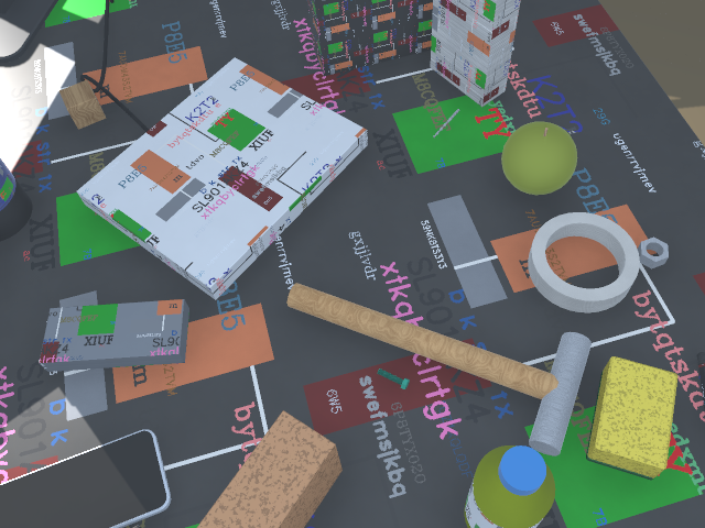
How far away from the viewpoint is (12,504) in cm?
60.9

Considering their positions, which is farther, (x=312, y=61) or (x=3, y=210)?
(x=312, y=61)

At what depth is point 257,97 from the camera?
2.697 ft

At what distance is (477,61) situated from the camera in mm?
782

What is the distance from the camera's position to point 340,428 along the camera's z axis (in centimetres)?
63.5

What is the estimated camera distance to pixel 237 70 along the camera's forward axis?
84.7cm

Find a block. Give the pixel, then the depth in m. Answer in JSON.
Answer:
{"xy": [82, 105], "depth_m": 0.824}

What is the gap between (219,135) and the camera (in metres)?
0.794

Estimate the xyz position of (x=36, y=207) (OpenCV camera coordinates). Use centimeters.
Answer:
(-35.4, -6.4, 79.0)

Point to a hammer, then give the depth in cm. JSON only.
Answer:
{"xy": [469, 359], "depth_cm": 63.6}

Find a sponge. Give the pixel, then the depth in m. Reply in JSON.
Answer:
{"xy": [632, 418], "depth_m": 0.586}

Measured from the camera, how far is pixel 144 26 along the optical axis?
0.940m

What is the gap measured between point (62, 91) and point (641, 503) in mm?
753

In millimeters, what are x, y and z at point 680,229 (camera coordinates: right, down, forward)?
(337, -36, 723)

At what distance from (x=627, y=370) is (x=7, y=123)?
2.475 ft

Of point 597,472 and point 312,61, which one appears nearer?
point 597,472

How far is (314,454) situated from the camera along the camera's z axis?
21.52 inches

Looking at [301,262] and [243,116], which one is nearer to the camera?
[301,262]

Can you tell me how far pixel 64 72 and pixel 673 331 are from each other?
779mm

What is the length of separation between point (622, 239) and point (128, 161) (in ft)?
1.743
